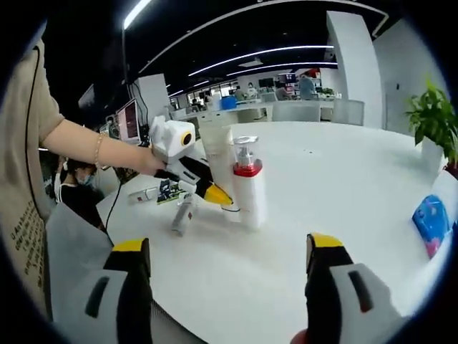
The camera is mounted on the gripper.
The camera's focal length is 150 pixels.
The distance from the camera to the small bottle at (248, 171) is 206 millimetres.
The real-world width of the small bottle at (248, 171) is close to 47 millimetres.
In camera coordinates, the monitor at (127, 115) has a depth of 675 millimetres.
